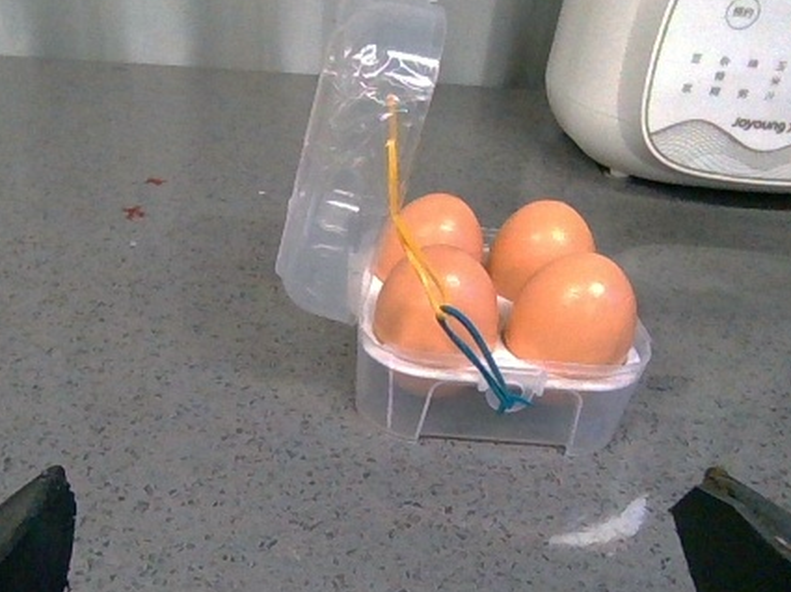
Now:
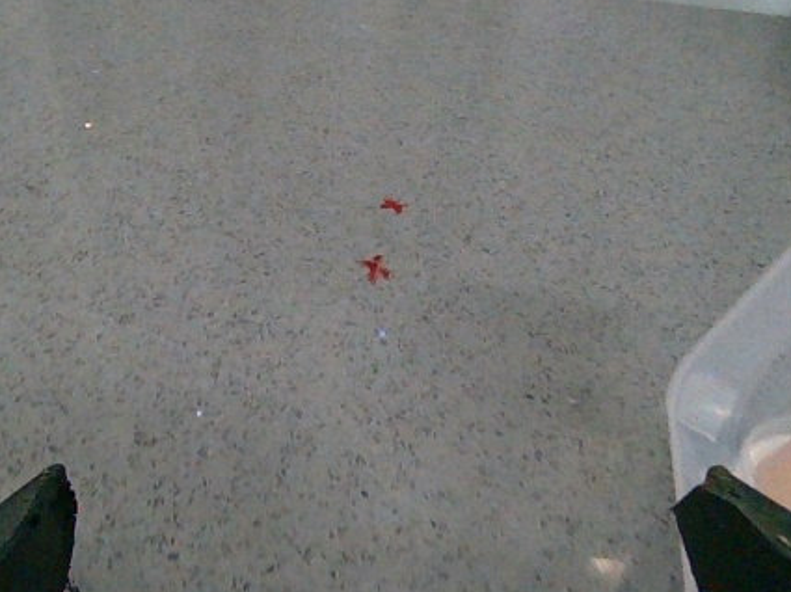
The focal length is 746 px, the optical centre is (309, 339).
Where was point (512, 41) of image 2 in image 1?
[273, 97]
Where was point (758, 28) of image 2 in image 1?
[464, 86]
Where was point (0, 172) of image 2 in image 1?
out of view
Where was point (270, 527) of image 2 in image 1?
[21, 342]
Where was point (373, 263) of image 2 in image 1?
[133, 210]
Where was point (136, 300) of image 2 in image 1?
out of view
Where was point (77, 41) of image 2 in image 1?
out of view
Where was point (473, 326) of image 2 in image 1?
[205, 237]
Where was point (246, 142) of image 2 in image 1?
[42, 154]
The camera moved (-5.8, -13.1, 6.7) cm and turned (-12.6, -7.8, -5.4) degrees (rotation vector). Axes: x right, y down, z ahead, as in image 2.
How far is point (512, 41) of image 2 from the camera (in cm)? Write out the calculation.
Same point in image 1: (273, 97)
Lens distortion: small
Without the rotation = (273, 97) rotated by (12.6, 7.8, 5.4) degrees = (410, -101)
Disparity in y = -101 - 41 = -142 px
Pixels from centre = -101 - 339 = -440 px
Depth = (focal length * move down - pixels from centre * move ahead) / disparity = (746 * (-13.1) - (-440) * 6.7) / (-142) = (-9772.6 - (-2948)) / (-142) = -6824.6 / (-142) = 48.1 cm
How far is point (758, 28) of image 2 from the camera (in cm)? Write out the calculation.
Same point in image 1: (464, 86)
Lens distortion: small
Without the rotation = (464, 86) rotated by (12.6, 7.8, 5.4) degrees = (633, -108)
Disparity in y = -108 - 28 = -136 px
Pixels from centre = -108 - 339 = -447 px
Depth = (focal length * move down - pixels from centre * move ahead) / disparity = (746 * (-13.1) - (-447) * 6.7) / (-136) = (-9772.6 - (-2994.9)) / (-136) = -6777.7 / (-136) = 49.8 cm
